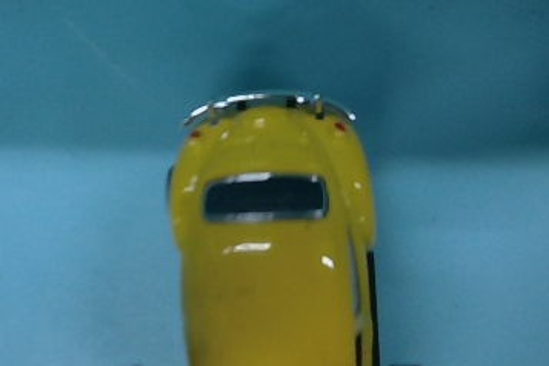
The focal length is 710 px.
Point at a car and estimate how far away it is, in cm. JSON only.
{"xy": [272, 212], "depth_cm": 15.3}
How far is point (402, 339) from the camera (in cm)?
19.4
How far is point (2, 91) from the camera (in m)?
0.205
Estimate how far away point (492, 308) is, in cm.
18.8
